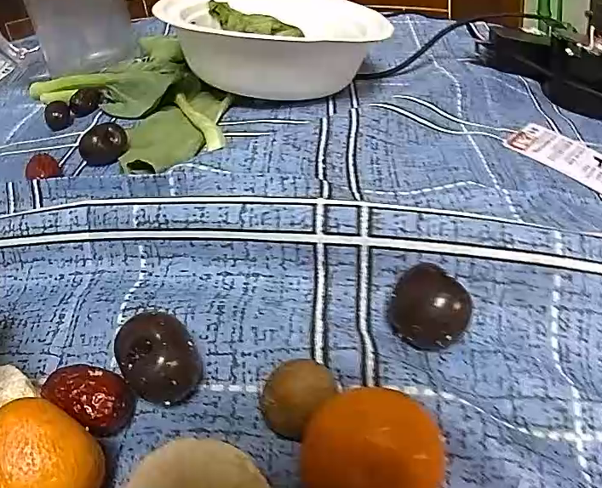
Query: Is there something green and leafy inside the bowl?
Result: Yes, there is something green and leafy in the bowl.
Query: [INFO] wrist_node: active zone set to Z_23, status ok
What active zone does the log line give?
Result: The log line gives the active zone as Z_23.
Query: Taking 20 cm as the threshold, is the wrinkled red date at [91, 398] beyond it from the camera?
Result: No
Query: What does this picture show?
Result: Various fruits, some green leaves, a white bowl and a few other items sit on a blue cloth with white and black lines.
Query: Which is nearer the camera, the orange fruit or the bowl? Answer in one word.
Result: Fruit
